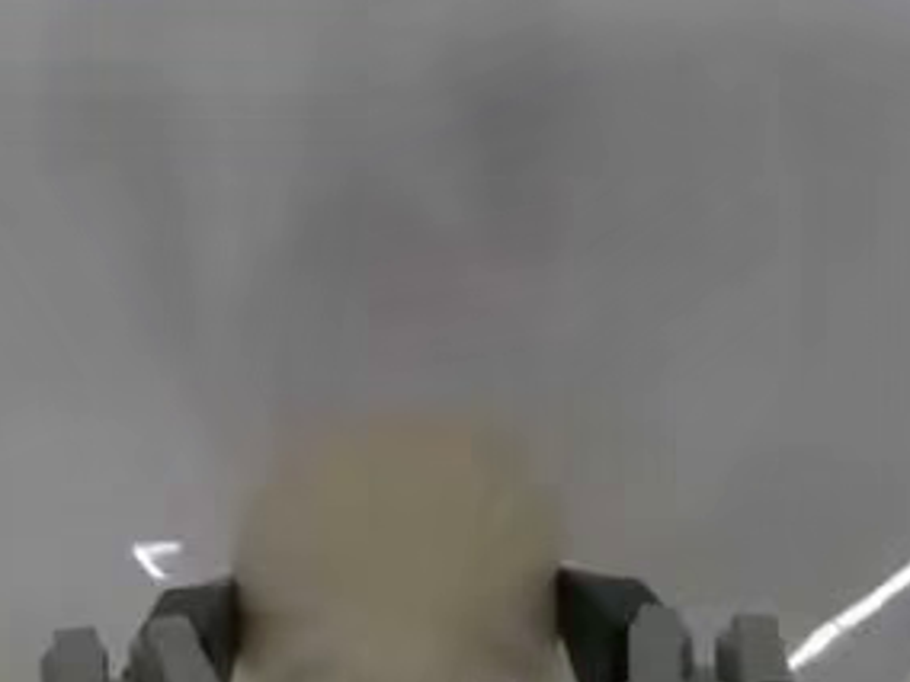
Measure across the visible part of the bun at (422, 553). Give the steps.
Actual size: about 7.0 cm
Endpoints: (238, 553), (559, 553)
Size in pixels = 559 - 238 = 321 px
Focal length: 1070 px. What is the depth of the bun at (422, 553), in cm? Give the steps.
Distance from the camera = focal length * actual size / size in pixels = 1070 * 7.0 / 321 = 23.3 cm
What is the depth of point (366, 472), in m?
0.234
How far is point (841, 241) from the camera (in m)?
0.259
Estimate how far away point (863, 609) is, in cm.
26.0
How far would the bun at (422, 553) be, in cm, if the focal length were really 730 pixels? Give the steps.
Distance from the camera = focal length * actual size / size in pixels = 730 * 7.0 / 321 = 15.9 cm
